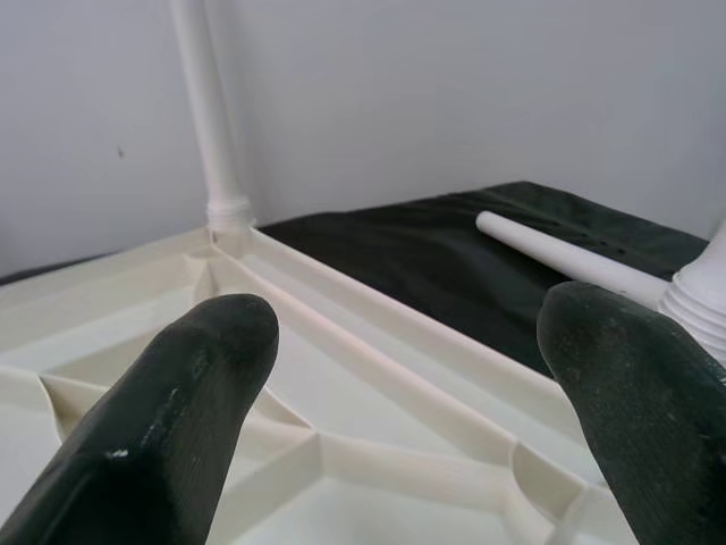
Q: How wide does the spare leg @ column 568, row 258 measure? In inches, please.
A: My estimate is 1.2 in.
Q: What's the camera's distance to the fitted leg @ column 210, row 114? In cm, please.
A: Its depth is about 47.2 cm.
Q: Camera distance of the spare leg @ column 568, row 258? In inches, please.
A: Its depth is about 17.4 in.
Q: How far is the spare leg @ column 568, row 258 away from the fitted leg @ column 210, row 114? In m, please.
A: ~0.387 m
